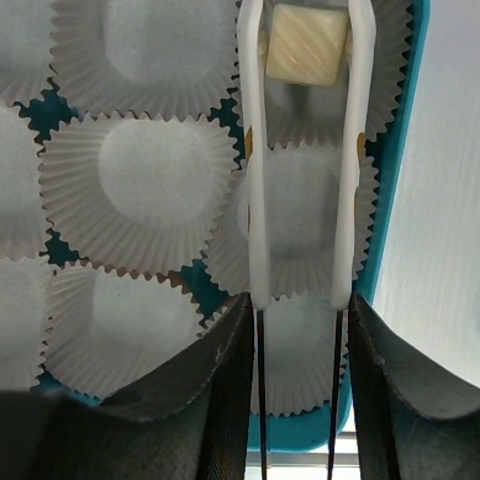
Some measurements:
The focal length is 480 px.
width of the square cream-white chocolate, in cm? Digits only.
2.1
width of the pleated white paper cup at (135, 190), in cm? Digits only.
6.7
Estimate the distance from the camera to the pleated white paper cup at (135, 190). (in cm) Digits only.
18.2
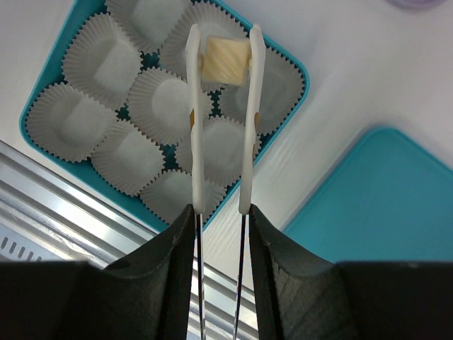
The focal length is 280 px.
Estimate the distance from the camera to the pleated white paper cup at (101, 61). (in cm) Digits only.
26.1
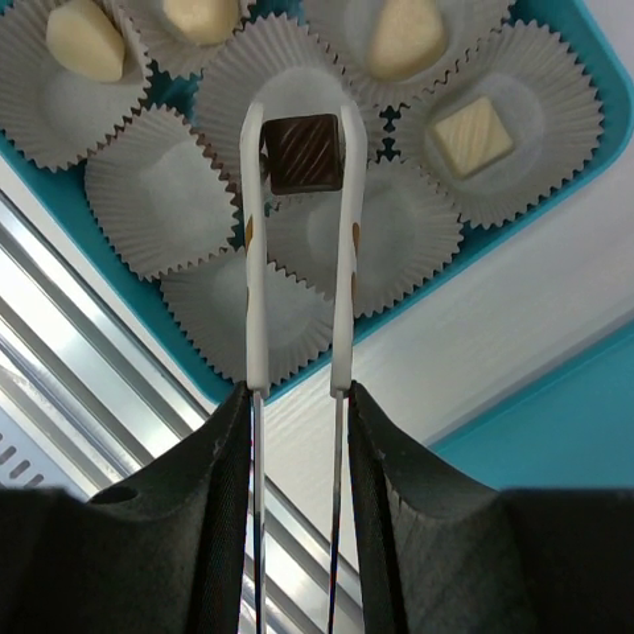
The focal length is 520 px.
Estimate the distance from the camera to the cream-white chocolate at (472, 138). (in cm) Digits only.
20.3
